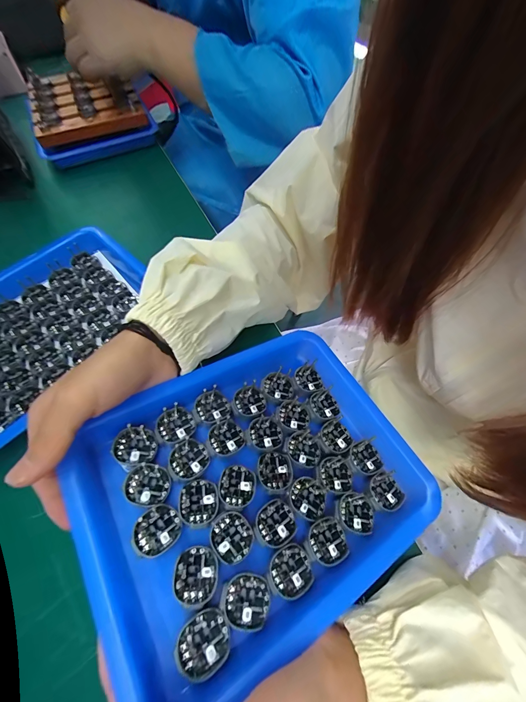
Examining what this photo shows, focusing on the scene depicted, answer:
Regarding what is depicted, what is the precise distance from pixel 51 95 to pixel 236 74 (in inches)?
12.35

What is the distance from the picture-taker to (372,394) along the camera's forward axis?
0.36 meters

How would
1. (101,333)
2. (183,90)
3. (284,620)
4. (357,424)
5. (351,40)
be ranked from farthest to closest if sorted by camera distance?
(183,90) → (351,40) → (101,333) → (357,424) → (284,620)

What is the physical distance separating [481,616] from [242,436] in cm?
16.3

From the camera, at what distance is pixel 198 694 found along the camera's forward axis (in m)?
0.14

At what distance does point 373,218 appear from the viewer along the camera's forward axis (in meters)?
0.19

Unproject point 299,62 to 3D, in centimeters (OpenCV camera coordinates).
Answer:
(4.1, -32.5, 33.2)

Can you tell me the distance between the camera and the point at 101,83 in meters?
0.44

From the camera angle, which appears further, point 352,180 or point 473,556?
point 473,556

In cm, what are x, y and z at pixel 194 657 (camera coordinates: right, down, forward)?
(-3.6, 16.0, 15.4)

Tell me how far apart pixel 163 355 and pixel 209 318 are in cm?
4.7

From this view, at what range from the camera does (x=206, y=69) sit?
35.6cm

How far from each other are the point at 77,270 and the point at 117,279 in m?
0.04

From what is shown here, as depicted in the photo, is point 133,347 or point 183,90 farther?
point 183,90

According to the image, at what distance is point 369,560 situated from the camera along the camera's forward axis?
0.18m

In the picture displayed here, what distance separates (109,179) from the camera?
0.46 meters

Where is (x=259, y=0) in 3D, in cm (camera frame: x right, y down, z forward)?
(-0.4, -40.0, 33.6)

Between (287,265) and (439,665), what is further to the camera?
(287,265)

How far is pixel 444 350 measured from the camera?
22.8 cm

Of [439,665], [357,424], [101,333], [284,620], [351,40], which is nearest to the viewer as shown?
[439,665]

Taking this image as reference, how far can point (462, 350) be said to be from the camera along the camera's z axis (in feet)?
0.73

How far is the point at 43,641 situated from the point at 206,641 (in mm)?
130

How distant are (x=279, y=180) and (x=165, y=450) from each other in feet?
0.84
